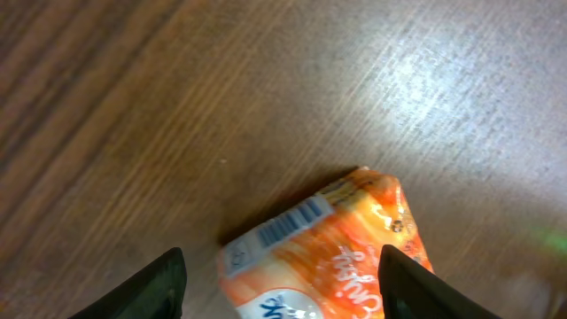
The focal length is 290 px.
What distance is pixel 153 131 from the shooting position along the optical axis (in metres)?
0.105

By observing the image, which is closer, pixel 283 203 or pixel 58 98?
pixel 58 98

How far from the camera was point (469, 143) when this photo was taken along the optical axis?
0.143 metres

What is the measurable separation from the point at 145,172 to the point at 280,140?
0.053m

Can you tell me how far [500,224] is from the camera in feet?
0.525

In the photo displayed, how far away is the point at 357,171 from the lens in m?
0.126

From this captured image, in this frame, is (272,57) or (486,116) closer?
(272,57)

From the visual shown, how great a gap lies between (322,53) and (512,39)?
9.9 centimetres

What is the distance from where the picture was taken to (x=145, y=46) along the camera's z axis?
98 millimetres

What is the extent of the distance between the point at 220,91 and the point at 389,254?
8.1 cm

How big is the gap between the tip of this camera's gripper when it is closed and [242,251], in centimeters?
1.8

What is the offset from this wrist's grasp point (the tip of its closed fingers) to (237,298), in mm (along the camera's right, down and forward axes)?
(-15, 14, 3)

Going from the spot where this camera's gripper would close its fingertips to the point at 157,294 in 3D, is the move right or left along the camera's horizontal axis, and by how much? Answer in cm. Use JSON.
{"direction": "left", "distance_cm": 3.2}

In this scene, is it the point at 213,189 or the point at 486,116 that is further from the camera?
the point at 486,116

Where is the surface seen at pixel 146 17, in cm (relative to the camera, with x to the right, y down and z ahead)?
(-4.7, -4.8, 9.7)

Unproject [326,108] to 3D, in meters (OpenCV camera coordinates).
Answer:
(0.017, -0.021, 0.120)

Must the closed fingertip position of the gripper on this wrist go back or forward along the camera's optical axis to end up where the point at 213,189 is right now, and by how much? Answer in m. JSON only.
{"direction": "forward", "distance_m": 0.019}

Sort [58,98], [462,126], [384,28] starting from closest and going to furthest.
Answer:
[58,98] → [384,28] → [462,126]

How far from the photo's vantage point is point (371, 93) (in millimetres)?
124

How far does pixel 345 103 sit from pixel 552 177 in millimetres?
139

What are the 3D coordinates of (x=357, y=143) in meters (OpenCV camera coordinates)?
(0.032, -0.008, 0.127)

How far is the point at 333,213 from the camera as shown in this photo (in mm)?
103

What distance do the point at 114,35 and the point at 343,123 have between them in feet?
0.297

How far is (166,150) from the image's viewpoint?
0.107 meters

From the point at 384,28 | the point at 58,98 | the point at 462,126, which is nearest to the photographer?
the point at 58,98

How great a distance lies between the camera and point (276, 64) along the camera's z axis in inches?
4.37

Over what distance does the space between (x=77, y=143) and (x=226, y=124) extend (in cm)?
5.2
